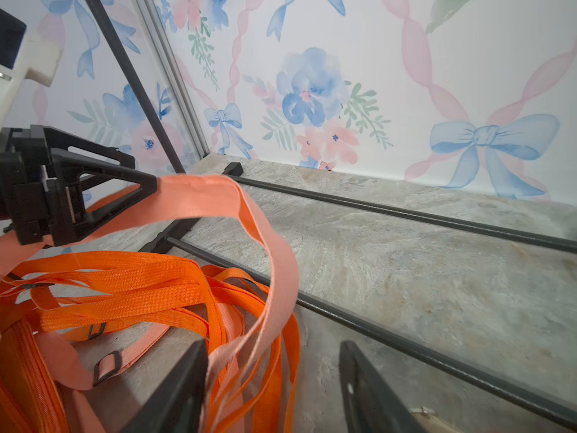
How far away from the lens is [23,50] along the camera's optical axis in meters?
0.157

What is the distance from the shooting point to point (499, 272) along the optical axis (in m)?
0.313

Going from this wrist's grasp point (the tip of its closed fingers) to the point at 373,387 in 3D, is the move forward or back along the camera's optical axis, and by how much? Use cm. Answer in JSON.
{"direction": "back", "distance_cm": 2.5}

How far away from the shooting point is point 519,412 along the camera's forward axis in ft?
0.698

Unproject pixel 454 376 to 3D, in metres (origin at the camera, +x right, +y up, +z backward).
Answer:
(0.157, -0.142, -0.237)

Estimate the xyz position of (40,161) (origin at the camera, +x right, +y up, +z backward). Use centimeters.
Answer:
(-18.5, 3.8, -17.1)

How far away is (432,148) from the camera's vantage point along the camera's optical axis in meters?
0.429

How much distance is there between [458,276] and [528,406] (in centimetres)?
13.1

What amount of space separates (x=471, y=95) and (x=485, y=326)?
0.295m

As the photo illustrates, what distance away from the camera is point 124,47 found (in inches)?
21.65

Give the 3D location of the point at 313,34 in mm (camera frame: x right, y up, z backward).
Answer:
(43, 298, -427)

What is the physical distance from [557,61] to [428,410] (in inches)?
15.67

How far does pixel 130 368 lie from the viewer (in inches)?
11.30

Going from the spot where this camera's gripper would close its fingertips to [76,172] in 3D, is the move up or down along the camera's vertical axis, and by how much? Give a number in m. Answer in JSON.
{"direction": "up", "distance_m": 0.082}

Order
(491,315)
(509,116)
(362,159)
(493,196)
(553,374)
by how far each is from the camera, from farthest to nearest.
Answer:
1. (362,159)
2. (493,196)
3. (509,116)
4. (491,315)
5. (553,374)

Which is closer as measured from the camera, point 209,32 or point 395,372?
point 395,372

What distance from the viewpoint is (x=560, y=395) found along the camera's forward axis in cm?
22.2

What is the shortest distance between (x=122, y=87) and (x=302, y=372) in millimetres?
678

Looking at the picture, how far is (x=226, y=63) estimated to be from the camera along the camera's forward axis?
55.1cm

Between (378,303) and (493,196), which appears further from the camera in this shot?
(493,196)

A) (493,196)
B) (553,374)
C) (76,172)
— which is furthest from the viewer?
(493,196)

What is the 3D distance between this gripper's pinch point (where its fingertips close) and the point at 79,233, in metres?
0.190

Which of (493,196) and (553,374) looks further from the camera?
(493,196)

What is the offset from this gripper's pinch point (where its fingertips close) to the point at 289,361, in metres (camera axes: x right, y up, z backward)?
(0.004, -0.096, -0.169)

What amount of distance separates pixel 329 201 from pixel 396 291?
20.0cm

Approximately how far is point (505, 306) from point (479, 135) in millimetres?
239

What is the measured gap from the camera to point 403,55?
0.380 meters
